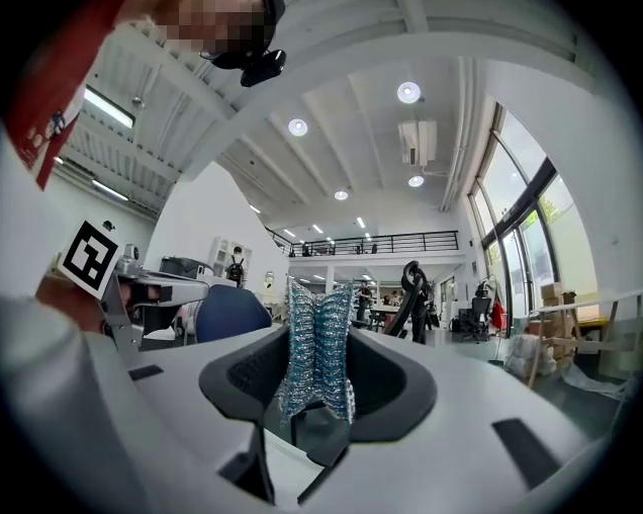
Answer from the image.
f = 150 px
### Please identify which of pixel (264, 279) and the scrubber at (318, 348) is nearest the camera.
The scrubber at (318, 348)

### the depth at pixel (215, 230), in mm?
2898 mm

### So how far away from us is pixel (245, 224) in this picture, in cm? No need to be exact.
372 cm

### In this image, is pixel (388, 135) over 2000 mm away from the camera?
Yep

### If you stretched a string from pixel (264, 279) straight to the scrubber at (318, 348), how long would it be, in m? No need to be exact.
4.59 m

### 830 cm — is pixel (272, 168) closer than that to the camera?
Yep

